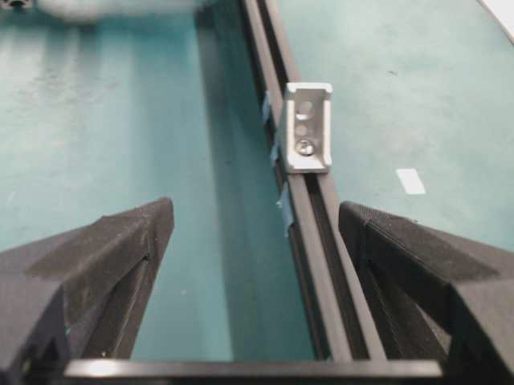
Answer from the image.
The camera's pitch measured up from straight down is 42°.
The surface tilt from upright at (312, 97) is 11°.
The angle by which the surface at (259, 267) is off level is 0°.
